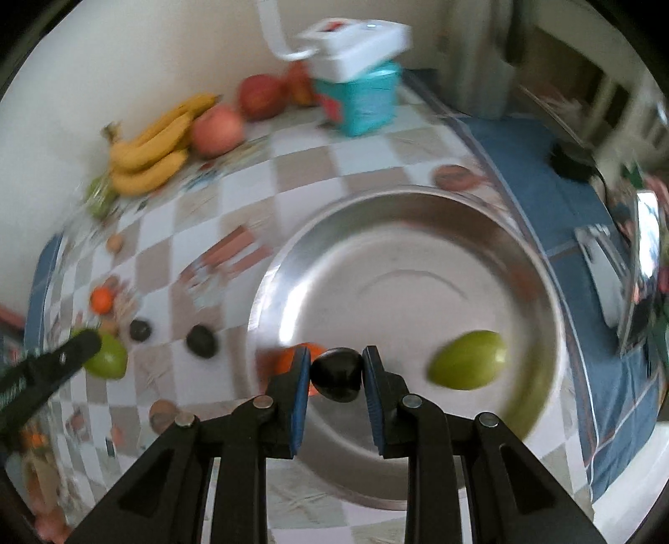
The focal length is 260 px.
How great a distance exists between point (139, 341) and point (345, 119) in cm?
32.6

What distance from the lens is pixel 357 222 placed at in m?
0.201

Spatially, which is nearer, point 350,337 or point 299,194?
point 350,337

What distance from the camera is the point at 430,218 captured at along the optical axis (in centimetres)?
19.8

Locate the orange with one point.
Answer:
(287,360)

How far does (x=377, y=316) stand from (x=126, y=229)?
0.367 metres

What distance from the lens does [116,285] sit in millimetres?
251

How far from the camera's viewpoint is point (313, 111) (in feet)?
0.977

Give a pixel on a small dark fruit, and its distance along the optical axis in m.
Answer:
(338, 375), 0.111 m

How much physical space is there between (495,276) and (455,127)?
0.206m

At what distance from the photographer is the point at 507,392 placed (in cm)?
15.3

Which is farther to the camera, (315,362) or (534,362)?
(534,362)

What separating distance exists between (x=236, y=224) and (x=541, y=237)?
0.310 m

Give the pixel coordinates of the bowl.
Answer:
(418, 251)

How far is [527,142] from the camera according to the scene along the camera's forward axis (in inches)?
9.24

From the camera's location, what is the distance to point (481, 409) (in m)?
0.155

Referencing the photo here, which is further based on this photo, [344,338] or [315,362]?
[344,338]

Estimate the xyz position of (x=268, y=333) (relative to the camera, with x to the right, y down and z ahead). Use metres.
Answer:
(-0.047, 0.033, 0.179)

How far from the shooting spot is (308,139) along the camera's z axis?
0.895 feet

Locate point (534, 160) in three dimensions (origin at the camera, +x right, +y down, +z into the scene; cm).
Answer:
(26.0, -16.5, 22.3)
